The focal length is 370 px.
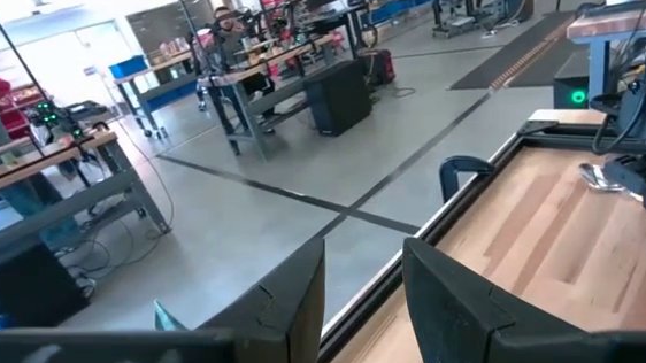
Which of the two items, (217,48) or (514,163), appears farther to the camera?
(217,48)

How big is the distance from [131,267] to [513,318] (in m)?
2.965

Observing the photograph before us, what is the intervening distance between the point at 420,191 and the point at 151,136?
4.418m

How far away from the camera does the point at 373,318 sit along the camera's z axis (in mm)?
471

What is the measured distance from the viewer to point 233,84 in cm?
335.3

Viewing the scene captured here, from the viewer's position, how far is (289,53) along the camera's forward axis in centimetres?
353.9

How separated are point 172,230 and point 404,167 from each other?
1.853 metres

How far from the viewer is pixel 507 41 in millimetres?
4843

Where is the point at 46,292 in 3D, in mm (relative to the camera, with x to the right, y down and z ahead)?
(-1652, 664, 2238)

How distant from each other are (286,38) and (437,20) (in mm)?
3321

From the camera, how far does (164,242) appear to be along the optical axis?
279.1 cm

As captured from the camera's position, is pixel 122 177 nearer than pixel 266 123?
Yes

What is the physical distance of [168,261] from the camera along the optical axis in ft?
8.310

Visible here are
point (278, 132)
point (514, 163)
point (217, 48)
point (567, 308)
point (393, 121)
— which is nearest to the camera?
point (567, 308)

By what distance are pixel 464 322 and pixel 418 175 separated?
256.3 centimetres

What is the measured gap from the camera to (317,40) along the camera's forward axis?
3788 millimetres

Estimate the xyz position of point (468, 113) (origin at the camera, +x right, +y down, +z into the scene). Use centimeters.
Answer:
(128.1, -60.1, 324.3)

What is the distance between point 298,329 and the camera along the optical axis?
6.5cm

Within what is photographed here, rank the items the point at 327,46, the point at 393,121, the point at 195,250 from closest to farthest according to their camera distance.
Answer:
the point at 195,250 < the point at 393,121 < the point at 327,46

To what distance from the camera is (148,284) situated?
2.361 m

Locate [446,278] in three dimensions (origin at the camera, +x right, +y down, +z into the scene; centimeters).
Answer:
(2.6, 2.0, 7.7)

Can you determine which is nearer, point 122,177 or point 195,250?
point 195,250

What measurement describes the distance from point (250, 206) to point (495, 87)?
8.457 feet
